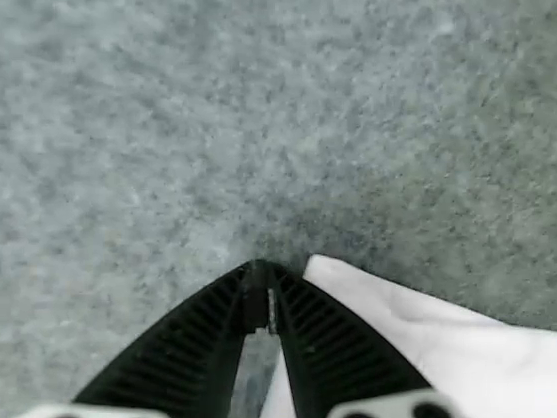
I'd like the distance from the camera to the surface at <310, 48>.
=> 4.0 inches
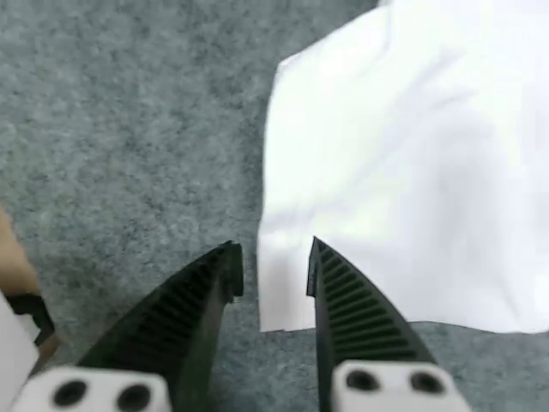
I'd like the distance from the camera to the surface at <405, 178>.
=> 5.4 inches
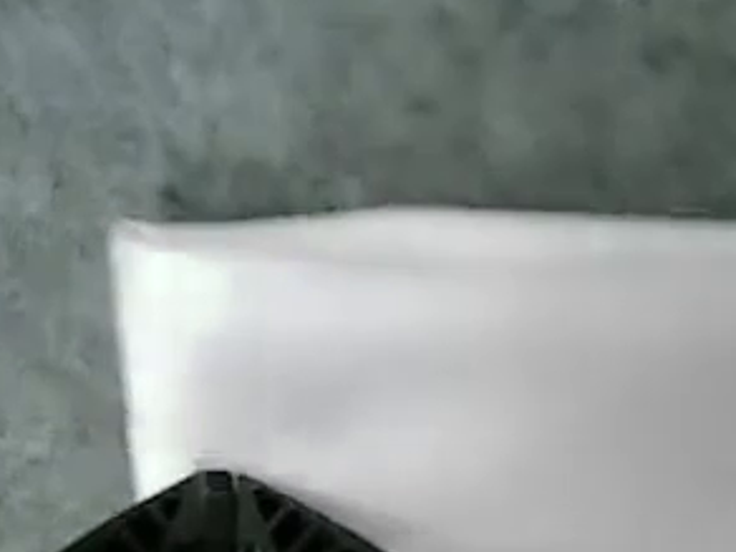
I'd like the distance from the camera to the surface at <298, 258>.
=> 5.0 inches
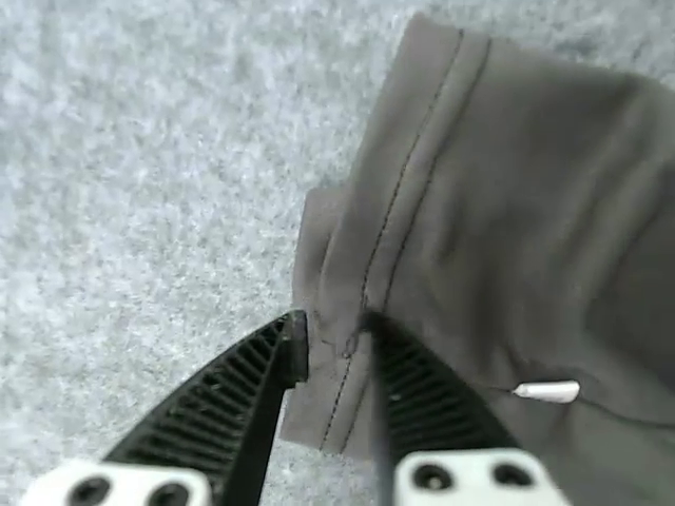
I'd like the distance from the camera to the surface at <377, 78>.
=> 4.8 inches
